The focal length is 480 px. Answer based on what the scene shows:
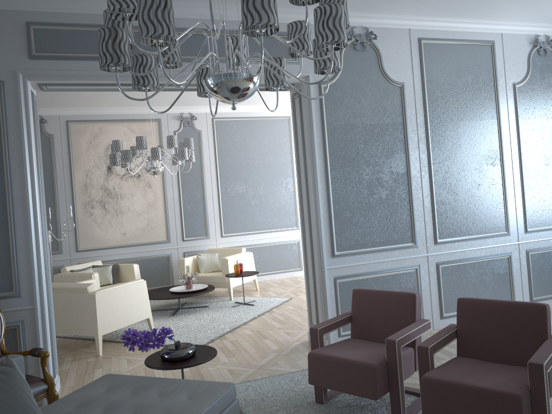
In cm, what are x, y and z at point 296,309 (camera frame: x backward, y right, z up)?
(-538, 23, -125)

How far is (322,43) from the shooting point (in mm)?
1702

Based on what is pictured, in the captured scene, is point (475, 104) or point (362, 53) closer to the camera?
point (362, 53)

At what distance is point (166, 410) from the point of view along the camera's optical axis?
210cm

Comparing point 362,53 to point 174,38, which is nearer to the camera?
point 174,38

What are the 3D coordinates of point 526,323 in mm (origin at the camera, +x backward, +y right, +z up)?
(-2404, 1259, -626)

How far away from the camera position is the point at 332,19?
1690mm

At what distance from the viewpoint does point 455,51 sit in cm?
437

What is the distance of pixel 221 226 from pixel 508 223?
13.6ft

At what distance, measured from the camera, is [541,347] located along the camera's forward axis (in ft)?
7.31

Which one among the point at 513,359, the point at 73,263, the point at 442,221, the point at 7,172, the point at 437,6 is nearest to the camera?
the point at 513,359

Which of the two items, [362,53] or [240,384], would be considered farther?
[362,53]

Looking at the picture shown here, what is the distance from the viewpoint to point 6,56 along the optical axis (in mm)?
3192

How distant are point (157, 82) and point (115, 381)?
1.55 meters

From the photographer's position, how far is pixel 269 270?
297 inches

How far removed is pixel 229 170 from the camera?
7386mm

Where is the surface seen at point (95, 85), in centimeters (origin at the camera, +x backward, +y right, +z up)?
(-345, -130, 81)

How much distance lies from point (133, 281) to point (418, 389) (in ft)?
9.64

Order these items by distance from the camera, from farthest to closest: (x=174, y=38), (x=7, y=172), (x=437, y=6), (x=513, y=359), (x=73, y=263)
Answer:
(x=73, y=263), (x=437, y=6), (x=7, y=172), (x=513, y=359), (x=174, y=38)

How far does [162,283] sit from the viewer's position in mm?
7017

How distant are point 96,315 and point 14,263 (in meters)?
1.25

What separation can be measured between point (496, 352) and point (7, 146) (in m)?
3.22

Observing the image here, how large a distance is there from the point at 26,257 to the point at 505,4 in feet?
13.9
